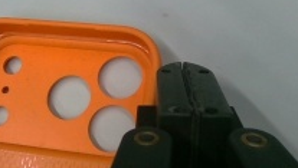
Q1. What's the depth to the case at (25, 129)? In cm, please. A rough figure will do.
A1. 12cm

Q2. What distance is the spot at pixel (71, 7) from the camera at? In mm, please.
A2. 136mm

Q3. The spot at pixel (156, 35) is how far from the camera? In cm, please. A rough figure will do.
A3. 13cm

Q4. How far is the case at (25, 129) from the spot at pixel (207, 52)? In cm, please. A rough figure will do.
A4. 8cm

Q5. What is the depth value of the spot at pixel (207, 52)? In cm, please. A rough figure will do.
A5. 12cm

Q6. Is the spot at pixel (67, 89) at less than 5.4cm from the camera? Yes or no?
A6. No

